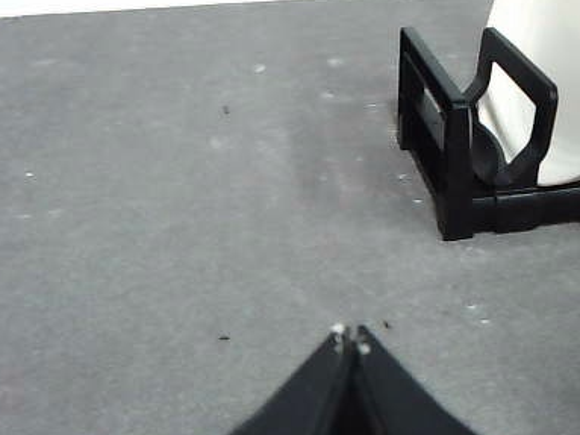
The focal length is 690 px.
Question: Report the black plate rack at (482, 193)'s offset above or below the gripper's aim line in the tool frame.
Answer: You'd move 51 mm down.

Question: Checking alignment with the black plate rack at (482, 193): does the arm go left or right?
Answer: Right, judging by the image.

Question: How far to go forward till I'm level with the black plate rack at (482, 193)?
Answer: 239 mm from the fingertips.

